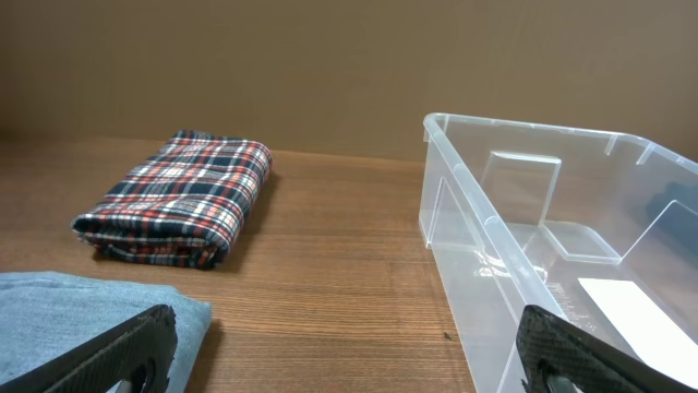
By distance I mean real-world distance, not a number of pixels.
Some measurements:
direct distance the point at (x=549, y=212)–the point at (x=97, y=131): 72.3 centimetres.
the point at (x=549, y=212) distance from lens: 47.4 centimetres.
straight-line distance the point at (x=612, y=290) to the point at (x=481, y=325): 22.0 centimetres.
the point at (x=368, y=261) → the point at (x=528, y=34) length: 42.7 centimetres.
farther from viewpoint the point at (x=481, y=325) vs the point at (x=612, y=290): The point at (x=612, y=290).
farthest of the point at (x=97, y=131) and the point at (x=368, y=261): The point at (x=97, y=131).
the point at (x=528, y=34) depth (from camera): 52.9 centimetres.
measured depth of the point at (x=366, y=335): 30.0 centimetres.
